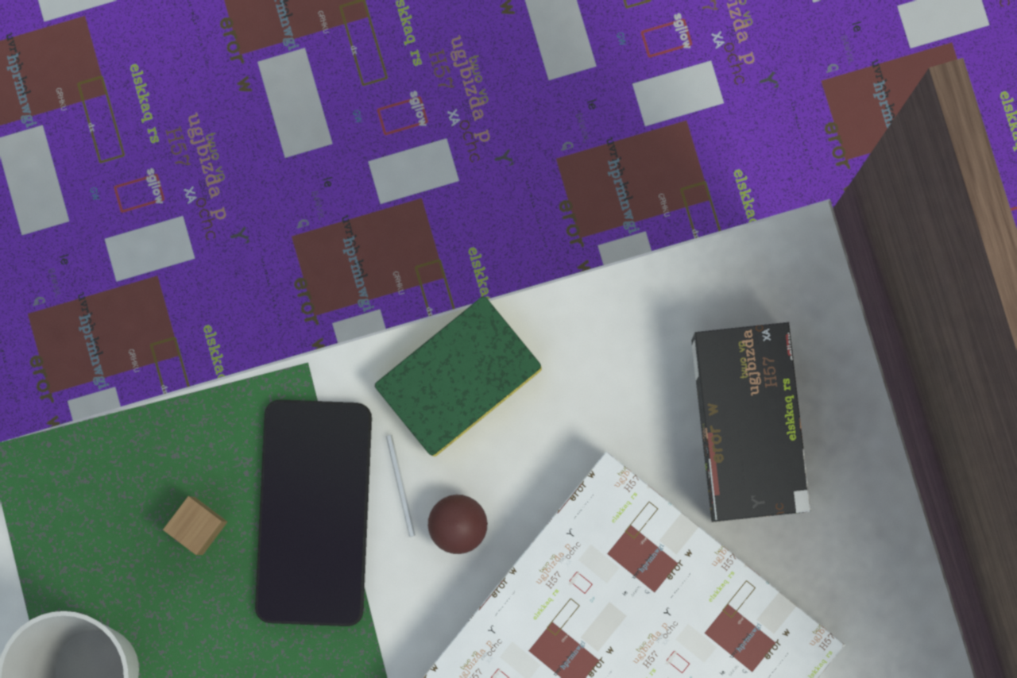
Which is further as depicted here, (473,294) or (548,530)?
(473,294)

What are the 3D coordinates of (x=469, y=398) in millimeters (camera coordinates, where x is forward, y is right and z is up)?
(1790, -27, -42)

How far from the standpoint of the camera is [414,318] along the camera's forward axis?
2.551 metres

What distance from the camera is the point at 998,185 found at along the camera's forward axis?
1.400 metres

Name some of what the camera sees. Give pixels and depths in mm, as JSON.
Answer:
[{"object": "cube", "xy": [195, 525], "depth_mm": 1787}]

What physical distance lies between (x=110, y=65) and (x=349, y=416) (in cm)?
89.4

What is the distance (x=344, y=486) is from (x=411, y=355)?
4.21 inches

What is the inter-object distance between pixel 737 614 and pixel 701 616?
0.025 meters

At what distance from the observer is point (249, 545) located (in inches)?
71.44

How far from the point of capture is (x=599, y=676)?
1.748m

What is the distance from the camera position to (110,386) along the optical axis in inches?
100.67

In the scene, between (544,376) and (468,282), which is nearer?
(544,376)

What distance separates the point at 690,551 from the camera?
69.00 inches

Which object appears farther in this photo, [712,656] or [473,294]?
[473,294]

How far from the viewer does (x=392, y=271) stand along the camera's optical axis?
8.387 feet

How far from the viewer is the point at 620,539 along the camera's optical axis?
175.5 cm

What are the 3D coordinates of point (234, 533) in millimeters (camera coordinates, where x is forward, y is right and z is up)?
(1816, -198, -141)

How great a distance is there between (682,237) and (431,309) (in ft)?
0.872
